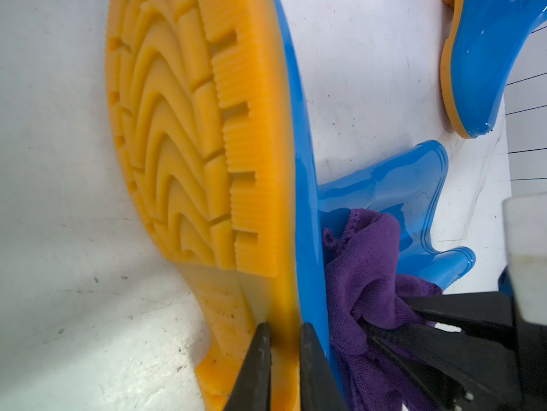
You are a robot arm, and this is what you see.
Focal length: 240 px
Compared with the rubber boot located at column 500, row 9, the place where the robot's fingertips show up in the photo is lower.
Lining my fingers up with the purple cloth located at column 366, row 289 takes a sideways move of 0.052 m right.
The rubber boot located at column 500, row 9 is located 0.399 m from the end effector's fingertips.
